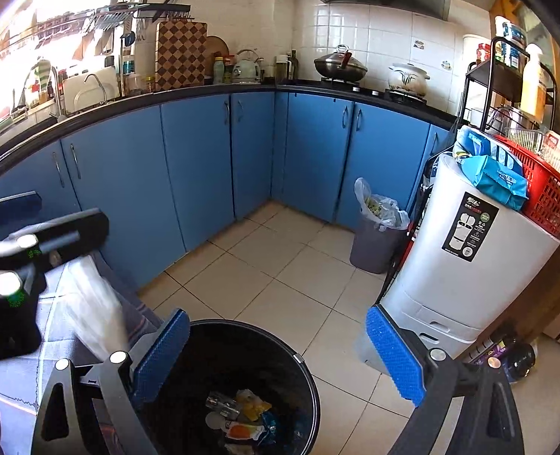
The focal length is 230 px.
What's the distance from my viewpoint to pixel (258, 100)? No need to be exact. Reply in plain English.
Approximately 106 cm.
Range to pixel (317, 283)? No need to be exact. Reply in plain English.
102 cm from the camera.
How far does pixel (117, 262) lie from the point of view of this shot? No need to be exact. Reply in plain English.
That's 72 cm.
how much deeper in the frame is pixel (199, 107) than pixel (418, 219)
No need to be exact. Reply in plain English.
My estimate is 19 cm.
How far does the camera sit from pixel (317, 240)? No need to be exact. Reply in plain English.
Approximately 127 cm.
